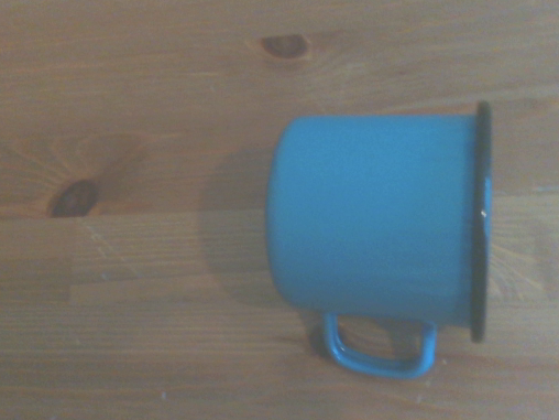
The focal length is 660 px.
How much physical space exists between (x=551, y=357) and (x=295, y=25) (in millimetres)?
203

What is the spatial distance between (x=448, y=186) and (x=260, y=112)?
13.8 cm

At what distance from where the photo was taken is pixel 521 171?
0.313 metres

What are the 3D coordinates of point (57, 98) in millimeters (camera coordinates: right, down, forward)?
(-125, -63, 372)

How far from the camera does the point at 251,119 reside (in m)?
0.346

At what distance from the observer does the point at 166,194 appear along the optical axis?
0.344m

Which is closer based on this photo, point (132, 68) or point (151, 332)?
point (151, 332)

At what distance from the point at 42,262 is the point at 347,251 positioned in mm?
184

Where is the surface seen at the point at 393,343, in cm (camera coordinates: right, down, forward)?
(5.1, 6.0, 30.3)

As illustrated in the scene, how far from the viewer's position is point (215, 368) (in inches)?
12.47

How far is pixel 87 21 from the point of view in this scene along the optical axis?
0.380 meters

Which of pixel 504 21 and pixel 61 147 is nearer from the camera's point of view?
pixel 504 21

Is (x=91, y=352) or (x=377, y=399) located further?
(x=91, y=352)

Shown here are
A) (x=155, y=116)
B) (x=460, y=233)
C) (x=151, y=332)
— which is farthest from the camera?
(x=155, y=116)

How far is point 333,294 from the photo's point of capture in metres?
0.254

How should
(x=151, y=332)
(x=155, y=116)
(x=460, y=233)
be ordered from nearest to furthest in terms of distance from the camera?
(x=460, y=233) → (x=151, y=332) → (x=155, y=116)

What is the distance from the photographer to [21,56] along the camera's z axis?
38.3 centimetres

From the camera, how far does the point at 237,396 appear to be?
1.022ft

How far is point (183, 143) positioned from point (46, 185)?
80 mm

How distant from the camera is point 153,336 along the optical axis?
0.327 metres

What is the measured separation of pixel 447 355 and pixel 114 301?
0.533 ft

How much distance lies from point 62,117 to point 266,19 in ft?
0.411

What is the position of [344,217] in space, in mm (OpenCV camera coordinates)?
(24, 3, 242)
